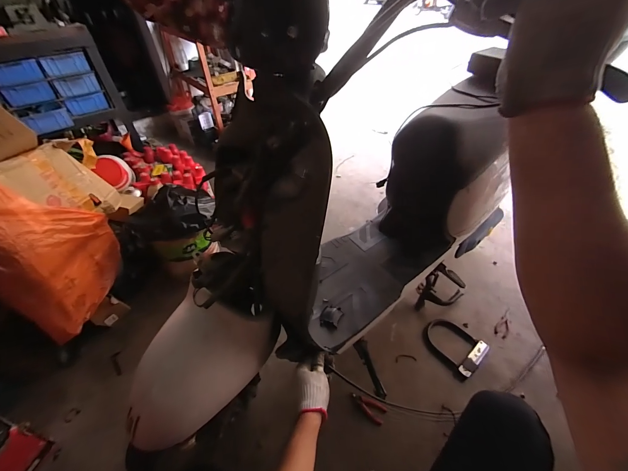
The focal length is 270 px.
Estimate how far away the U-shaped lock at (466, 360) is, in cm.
106.5
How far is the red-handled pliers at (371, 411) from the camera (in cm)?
89.4
